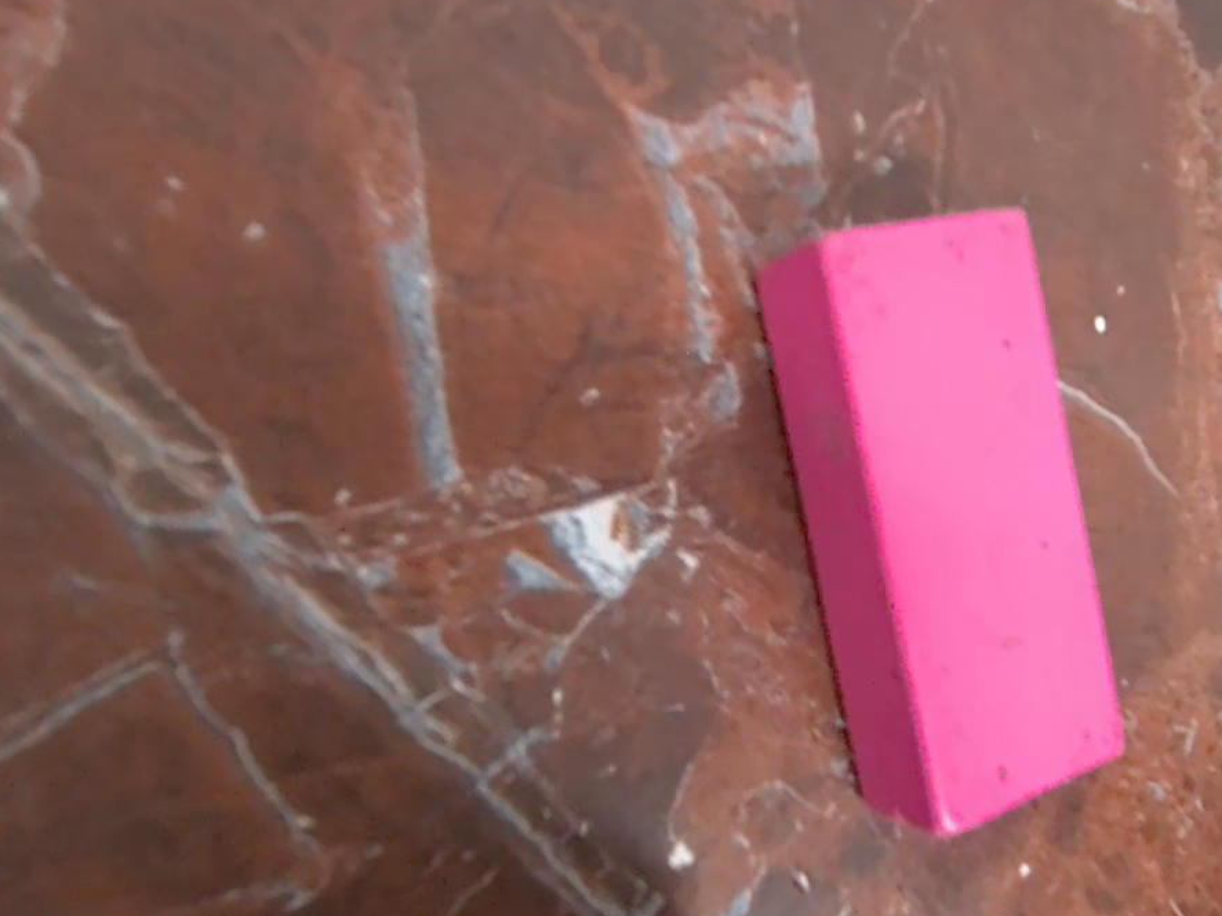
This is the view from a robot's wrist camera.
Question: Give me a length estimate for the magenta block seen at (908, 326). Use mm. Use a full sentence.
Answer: From one end to the other, the magenta block seen at (908, 326) is roughly 59 mm.

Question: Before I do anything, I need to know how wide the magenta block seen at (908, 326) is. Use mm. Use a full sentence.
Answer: A gripper closing on the magenta block seen at (908, 326) needs an opening of about 31 mm.

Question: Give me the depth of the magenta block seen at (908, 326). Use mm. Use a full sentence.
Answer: The magenta block seen at (908, 326) has a depth from the camera of 96 mm.

